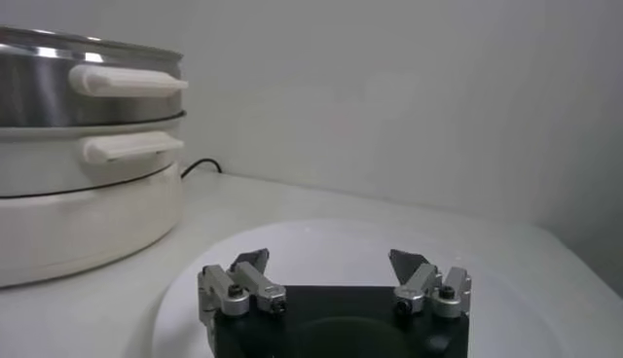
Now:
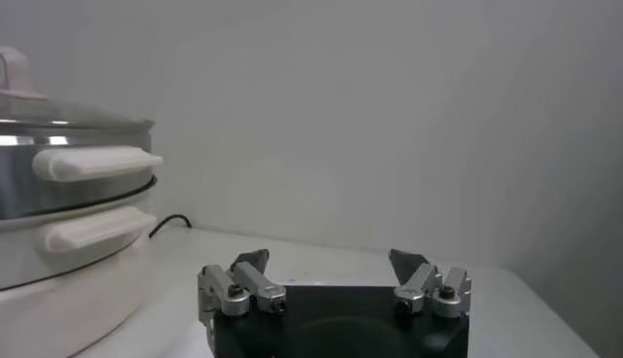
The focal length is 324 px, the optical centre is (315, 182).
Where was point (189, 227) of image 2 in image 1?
[219, 172]
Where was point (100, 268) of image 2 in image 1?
[134, 187]
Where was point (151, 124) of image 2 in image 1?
[180, 55]
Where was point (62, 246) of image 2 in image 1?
[99, 157]
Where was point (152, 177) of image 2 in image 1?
[182, 111]
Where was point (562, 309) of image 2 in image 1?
[596, 272]
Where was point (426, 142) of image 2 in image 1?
[462, 89]
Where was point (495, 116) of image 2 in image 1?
[542, 60]
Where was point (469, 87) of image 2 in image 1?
[515, 26]
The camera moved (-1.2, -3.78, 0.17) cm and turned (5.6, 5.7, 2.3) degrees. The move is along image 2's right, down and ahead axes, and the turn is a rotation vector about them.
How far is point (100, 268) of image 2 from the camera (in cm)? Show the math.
Match in image 1: (134, 187)
Lens distortion: small
With the camera's turn undone = (134, 187) rotated by (-5.6, -5.7, -2.3) degrees = (88, 229)
Shift in y = 229 − 268 = -39 px
Pixels from centre = 229 − 182 = 47 px
Depth = (focal length × move down − pixels from centre × move ahead) ÷ shift = (324 × (-3.78) − 47 × 0.17) ÷ (-39) = (-1224.72 − 7.99) ÷ (-39) = -1232.71 ÷ (-39) = 31.6 cm
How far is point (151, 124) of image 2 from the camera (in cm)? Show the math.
Match in image 1: (180, 55)
Lens distortion: small
With the camera's turn undone = (180, 55) rotated by (-5.6, -5.7, -2.3) degrees = (141, 91)
Shift in y = 91 − 124 = -33 px
Pixels from centre = 91 − 182 = -91 px
Depth = (focal length × move down − pixels from centre × move ahead) ÷ shift = (324 × (-3.78) − (-91) × 0.17) ÷ (-33) = (-1224.72 − (-15.47)) ÷ (-33) = -1209.25 ÷ (-33) = 36.6 cm
